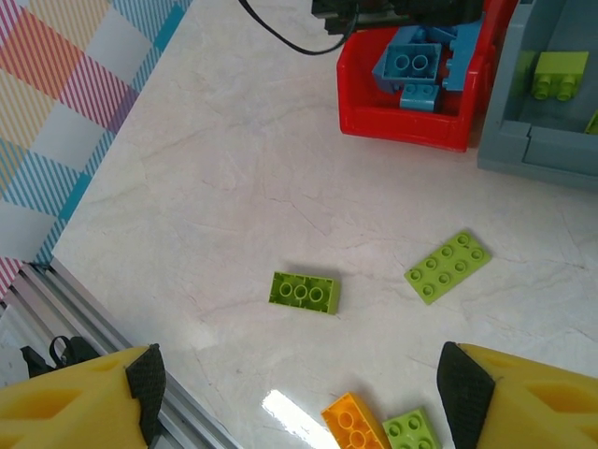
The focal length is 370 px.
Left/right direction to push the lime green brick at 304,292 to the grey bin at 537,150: right.
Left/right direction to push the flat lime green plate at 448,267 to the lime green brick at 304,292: left.
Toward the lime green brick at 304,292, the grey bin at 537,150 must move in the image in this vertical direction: down.
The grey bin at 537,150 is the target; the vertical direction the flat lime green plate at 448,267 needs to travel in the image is up.
